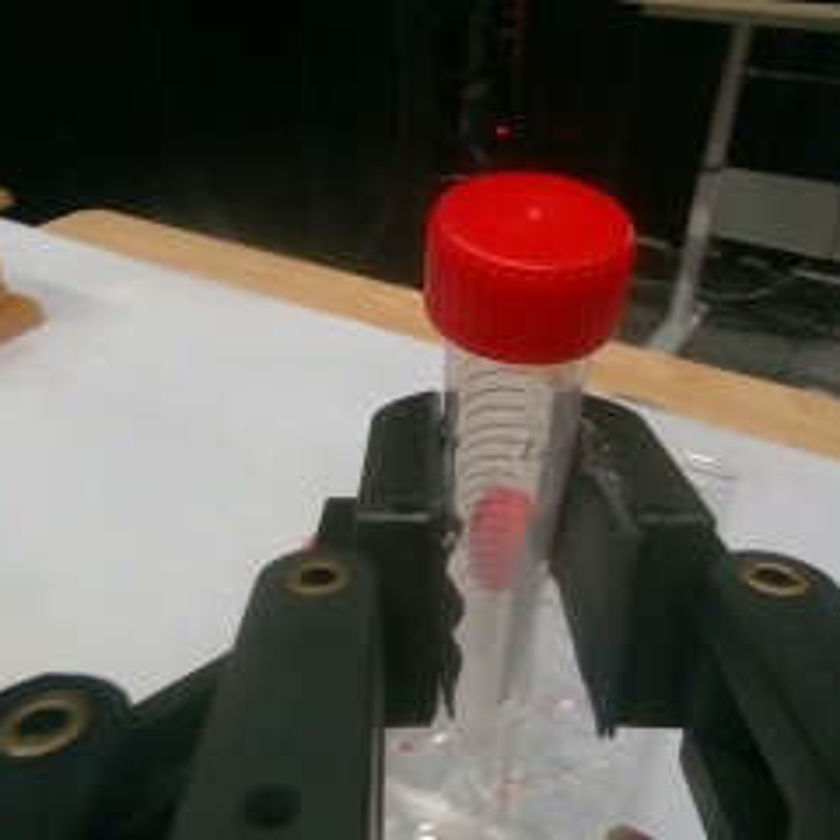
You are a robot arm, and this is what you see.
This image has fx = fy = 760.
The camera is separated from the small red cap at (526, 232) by 6.0 centimeters.
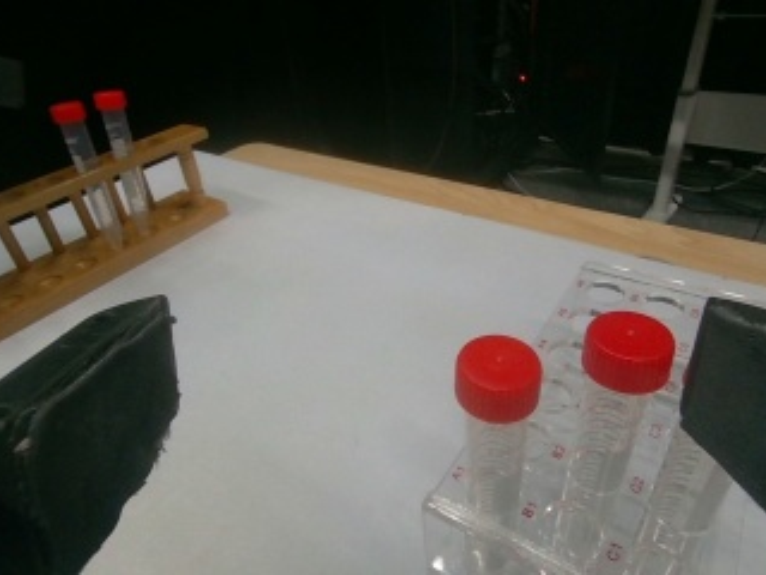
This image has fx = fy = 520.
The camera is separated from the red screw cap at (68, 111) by 37.2 centimeters.
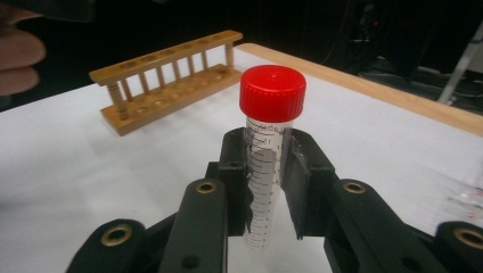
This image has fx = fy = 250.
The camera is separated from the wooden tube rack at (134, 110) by 36.9 centimeters.
